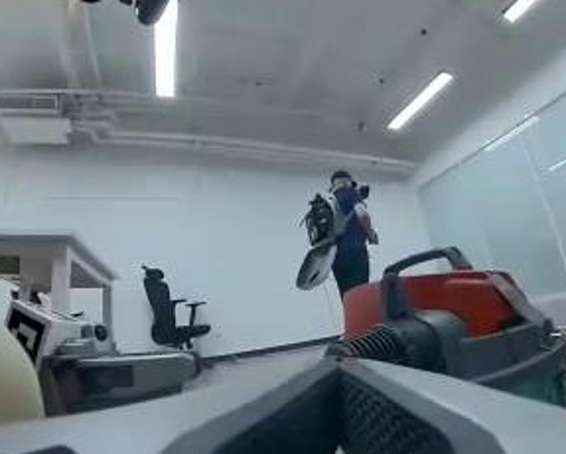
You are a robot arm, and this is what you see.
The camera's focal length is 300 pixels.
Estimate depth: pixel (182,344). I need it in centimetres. The depth is 352.8 cm.
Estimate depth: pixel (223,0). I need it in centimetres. The depth is 307.0 cm.
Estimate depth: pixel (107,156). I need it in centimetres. The depth is 415.7 cm.
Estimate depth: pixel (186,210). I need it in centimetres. The depth is 422.9 cm.
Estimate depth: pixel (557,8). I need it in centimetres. The depth is 235.4 cm.
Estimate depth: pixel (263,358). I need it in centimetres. The depth is 380.8 cm.
